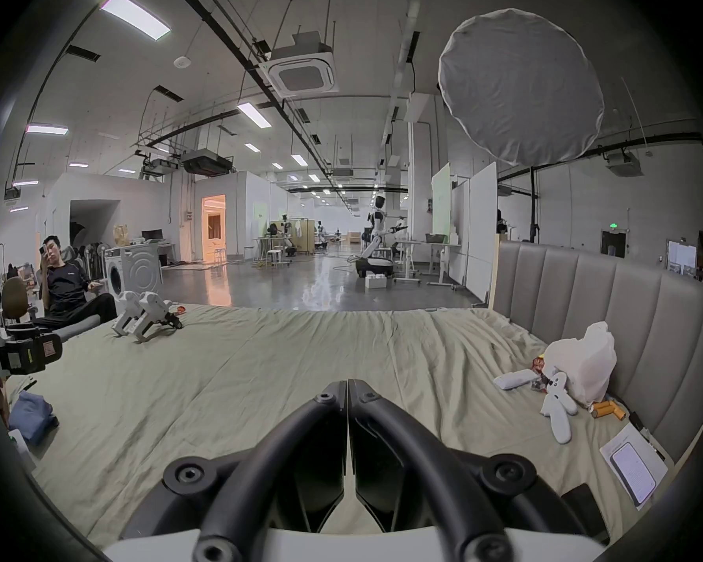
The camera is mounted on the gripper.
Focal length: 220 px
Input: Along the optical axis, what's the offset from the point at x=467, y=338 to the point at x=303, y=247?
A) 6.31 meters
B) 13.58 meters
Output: A) 6.31 meters
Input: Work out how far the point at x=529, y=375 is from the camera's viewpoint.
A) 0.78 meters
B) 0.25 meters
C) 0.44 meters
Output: C) 0.44 meters
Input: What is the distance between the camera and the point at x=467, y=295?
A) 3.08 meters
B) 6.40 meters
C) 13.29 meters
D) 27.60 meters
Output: A) 3.08 meters
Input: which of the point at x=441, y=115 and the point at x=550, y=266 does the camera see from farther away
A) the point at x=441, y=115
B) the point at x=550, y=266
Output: A) the point at x=441, y=115
